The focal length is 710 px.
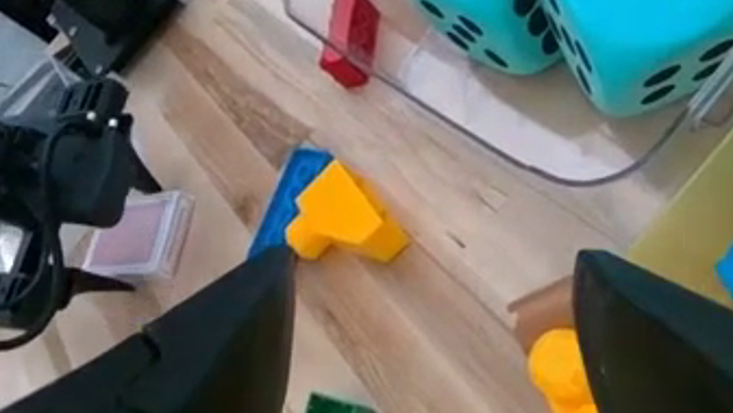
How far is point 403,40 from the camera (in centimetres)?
49.3

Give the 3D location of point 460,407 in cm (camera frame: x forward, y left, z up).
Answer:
(36.0, -4.7, -10.0)

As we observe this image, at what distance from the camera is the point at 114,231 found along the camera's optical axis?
571 mm

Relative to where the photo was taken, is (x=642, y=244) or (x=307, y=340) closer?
(x=642, y=244)

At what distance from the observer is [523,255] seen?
0.37 m

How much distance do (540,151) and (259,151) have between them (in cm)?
22.4

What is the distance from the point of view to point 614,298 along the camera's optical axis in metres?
0.09

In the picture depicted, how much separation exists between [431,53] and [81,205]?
0.24 metres

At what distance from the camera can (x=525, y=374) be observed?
348 mm

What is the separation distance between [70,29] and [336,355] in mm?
537

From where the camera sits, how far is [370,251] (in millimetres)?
406

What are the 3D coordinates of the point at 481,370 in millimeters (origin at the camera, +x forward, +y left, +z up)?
(361, -58, -82)

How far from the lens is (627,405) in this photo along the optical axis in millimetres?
89

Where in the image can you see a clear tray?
(414, 66)

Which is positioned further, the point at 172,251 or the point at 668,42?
the point at 172,251

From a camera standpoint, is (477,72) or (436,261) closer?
(436,261)

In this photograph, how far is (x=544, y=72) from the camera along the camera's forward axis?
16.20 inches

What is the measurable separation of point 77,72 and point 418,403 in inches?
20.38
